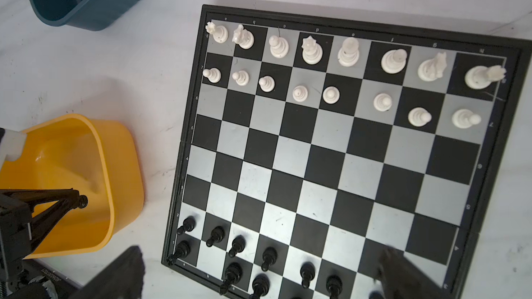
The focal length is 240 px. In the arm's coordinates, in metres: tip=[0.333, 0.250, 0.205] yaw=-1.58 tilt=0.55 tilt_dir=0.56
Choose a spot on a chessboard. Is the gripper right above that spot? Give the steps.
Chessboard: pixel (348, 122)
Spot straight below the gripper: (307, 171)
Gap right in the picture: about 0.041 m
Gap up in the picture: about 0.048 m
Picture right, in the arm's axes = (cos(yaw), sin(yaw)) = (cos(-1.58), sin(-1.58)) = (-0.009, -1.000)
Picture up, in the arm's axes = (-sin(yaw), cos(yaw)) = (1.000, -0.009)
Move = gap right * picture right + gap up * picture up = 0.041 * (-0.009, -1.000) + 0.048 * (1.000, -0.009) = (0.048, -0.041) m
Goal = tip + move = (0.333, 0.250) + (0.048, -0.041) = (0.381, 0.209) m
Length of the move = sqrt(0.048^2 + (-0.041)^2) = 0.063 m
Lined up (within 0.02 m)? 0.063 >= 0.02, so no
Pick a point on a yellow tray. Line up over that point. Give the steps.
Yellow tray: pixel (79, 152)
Spot straight below the gripper: (307, 171)
Gap right in the picture: about -0.362 m
Gap up in the picture: about 0.002 m
Picture right, in the arm's axes = (cos(yaw), sin(yaw)) = (cos(-1.58), sin(-1.58)) = (-0.009, -1.000)
Picture up, in the arm's axes = (-sin(yaw), cos(yaw)) = (1.000, -0.009)
Move = gap right * picture right + gap up * picture up = -0.362 * (-0.009, -1.000) + 0.002 * (1.000, -0.009) = (0.005, 0.362) m
Goal = tip + move = (0.333, 0.250) + (0.005, 0.362) = (0.338, 0.612) m
Length of the move = sqrt(0.005^2 + 0.362^2) = 0.362 m
Already lined up (within 0.02 m)? 0.362 >= 0.02, so no
